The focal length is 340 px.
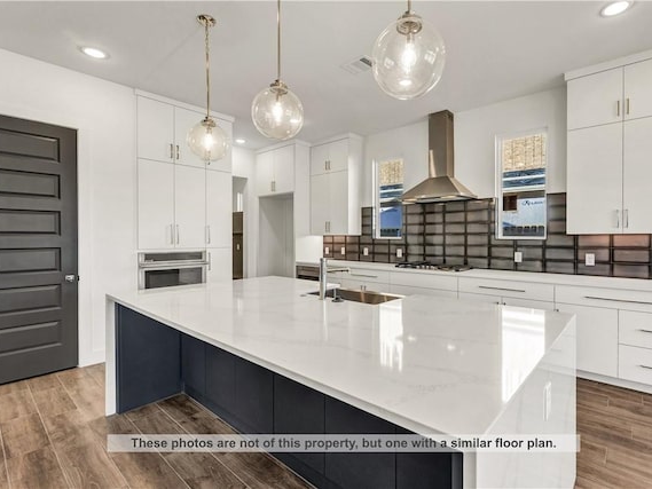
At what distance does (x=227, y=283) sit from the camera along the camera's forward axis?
2.86 metres

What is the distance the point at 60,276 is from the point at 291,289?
7.25 feet

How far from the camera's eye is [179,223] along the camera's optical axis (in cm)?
391

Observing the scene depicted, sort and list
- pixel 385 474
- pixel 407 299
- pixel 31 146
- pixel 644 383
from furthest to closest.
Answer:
1. pixel 31 146
2. pixel 644 383
3. pixel 407 299
4. pixel 385 474

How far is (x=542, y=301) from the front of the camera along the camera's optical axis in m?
3.00

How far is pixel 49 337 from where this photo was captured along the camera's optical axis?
316cm

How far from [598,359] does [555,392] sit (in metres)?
2.12

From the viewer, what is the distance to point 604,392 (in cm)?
266

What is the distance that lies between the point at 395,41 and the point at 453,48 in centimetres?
165

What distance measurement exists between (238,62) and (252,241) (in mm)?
3364

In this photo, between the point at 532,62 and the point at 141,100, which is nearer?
the point at 532,62

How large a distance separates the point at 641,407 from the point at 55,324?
4.80 meters

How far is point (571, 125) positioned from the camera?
9.84ft

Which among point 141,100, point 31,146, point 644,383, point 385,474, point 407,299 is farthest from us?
point 141,100

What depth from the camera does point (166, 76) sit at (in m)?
3.26

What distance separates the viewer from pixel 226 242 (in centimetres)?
436

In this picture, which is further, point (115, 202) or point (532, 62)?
point (115, 202)

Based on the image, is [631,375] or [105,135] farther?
[105,135]

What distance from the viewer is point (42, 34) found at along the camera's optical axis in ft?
8.67

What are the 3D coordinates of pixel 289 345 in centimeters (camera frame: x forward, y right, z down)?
(128, -13, 37)

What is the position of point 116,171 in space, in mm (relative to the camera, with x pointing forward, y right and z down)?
(3484, -2054, -722)

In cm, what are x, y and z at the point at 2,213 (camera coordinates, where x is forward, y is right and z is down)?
(292, -262, -25)

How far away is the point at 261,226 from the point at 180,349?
11.4ft
